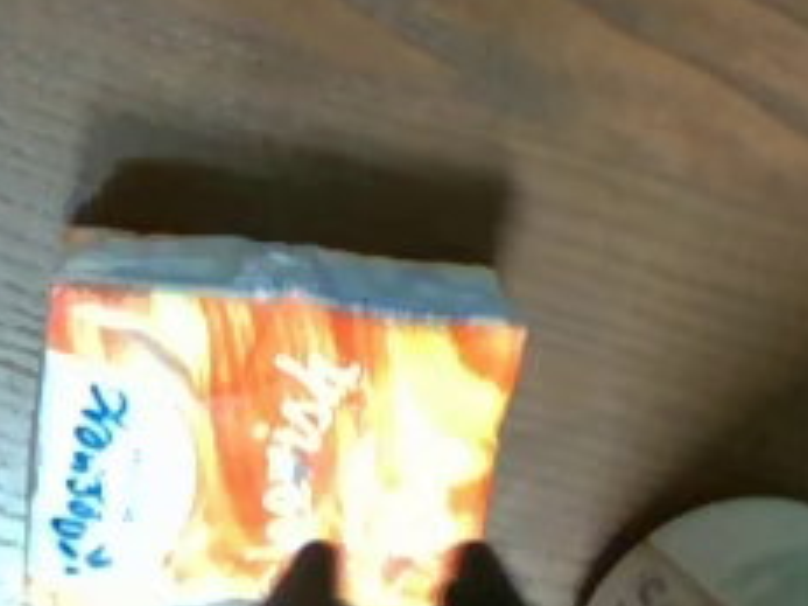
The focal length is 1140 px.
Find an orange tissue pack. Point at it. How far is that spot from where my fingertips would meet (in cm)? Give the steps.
Where the fingertips would meet: at (371, 604), depth ≈ 9.5 cm
Orange tissue pack: at (278, 376), depth ≈ 16.0 cm
Ahead = object depth - fingertip depth = 16.0 - 9.5 = 6.5 cm
Right of the fingertips ≈ -1.4 cm
Down from the fingertips ≈ -0.9 cm
Total distance = sqrt(ahead^2 + right^2 + down^2) = sqrt(6.5^2 + (-1.4)^2 + (-0.9)^2) = 6.7 cm
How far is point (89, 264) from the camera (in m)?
0.16
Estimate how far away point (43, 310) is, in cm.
18.6
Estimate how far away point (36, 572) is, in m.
0.16
